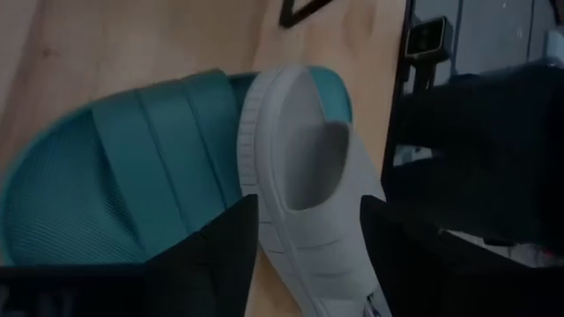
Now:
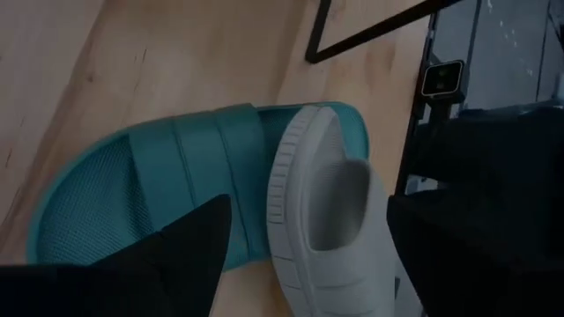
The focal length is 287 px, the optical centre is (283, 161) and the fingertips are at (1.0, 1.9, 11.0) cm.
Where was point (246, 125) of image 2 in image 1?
[216, 92]
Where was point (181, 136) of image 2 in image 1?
[148, 107]
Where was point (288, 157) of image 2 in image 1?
[254, 113]
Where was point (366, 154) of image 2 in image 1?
[348, 118]
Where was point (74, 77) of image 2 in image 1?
[26, 52]
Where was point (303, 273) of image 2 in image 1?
[283, 235]
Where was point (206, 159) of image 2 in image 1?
[176, 128]
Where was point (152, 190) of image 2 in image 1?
[121, 164]
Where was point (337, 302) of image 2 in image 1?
[322, 262]
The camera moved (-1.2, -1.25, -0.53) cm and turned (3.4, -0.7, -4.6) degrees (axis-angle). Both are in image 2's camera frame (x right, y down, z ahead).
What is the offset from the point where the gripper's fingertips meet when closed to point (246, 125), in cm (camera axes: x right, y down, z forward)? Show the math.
In image 1: (216, 92)
Lens distortion: small
With the camera's turn undone = (216, 92) rotated by (-3.4, 0.7, 4.6) degrees = (225, 105)
Shift in x = 225 - 246 = -21 px
Pixels from centre = 225 - 283 = -58 px
Depth = (focal length × move right - pixels from centre × move ahead) / shift = (287 × (-1.2) - (-58) × (-0.53)) / (-21) = (-344.4 - 30.74) / (-21) = -375.14 / (-21) = 17.9 cm
Right of the camera = (x - centre x) × depth / focal length = (246 - 283) × 17.9 / 287 = -2.3 cm
Down from the camera = (y - centre y) × depth / focal length = (125 - 161) × 17.9 / 287 = -2.2 cm
Offset = (right, down, depth) - fingertips = (-2.3, -2.2, 17.9) - (1.0, 1.9, 11.0) = (-3.3, -4.1, 6.9) cm
If I closed now, would that point be between the fingertips? no
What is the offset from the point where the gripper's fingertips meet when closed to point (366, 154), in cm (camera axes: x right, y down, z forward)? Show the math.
In image 1: (348, 118)
Lens distortion: small
With the camera's turn undone = (348, 118) rotated by (-3.4, 0.7, 4.6) degrees = (354, 141)
Shift in y = 141 - 154 = -13 px
Pixels from centre = 141 - 161 = -20 px
Depth = (focal length × move down - pixels from centre × move ahead) / shift = (287 × (-1.25) - (-20) × (-0.53)) / (-13) = (-358.75 - 10.6) / (-13) = -369.35 / (-13) = 28.4 cm
Right of the camera = (x - centre x) × depth / focal length = (366 - 283) × 28.4 / 287 = 8.2 cm
Down from the camera = (y - centre y) × depth / focal length = (154 - 161) × 28.4 / 287 = -0.7 cm
Offset = (right, down, depth) - fingertips = (8.2, -0.7, 28.4) - (1.0, 1.9, 11.0) = (7.2, -2.6, 17.4) cm
If I closed now, would that point be between the fingertips? no
